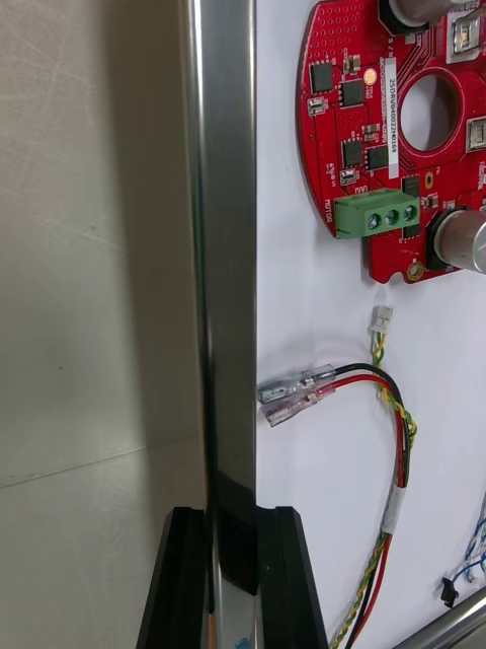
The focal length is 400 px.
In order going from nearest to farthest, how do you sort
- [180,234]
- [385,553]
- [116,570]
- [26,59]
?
[26,59] → [180,234] → [116,570] → [385,553]

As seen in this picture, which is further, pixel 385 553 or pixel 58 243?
pixel 385 553

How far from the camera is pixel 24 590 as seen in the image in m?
0.12

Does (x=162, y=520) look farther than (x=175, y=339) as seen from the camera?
Yes

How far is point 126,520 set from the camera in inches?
4.93

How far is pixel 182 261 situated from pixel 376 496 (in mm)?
135

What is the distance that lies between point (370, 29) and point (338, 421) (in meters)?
0.12

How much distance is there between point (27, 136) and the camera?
8.3 cm

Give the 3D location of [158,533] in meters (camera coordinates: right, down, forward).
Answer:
(-0.025, 0.070, 0.132)

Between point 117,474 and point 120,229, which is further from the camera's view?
point 117,474

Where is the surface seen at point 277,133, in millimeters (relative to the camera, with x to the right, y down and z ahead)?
(11, -49, 102)

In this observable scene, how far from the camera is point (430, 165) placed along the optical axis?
11.6 cm

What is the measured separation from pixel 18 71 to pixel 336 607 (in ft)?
0.77

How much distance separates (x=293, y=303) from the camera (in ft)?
0.40

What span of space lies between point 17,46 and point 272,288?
0.08 meters

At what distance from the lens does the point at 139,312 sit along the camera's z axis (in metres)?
0.10

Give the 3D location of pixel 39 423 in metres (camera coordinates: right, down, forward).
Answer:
(-0.051, 0.026, 0.104)

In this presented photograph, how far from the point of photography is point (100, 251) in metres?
0.10

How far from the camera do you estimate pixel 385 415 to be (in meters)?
0.16

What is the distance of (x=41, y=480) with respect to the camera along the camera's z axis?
0.359 feet

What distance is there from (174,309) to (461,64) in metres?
0.10

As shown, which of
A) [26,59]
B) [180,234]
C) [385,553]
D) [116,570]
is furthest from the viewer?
[385,553]
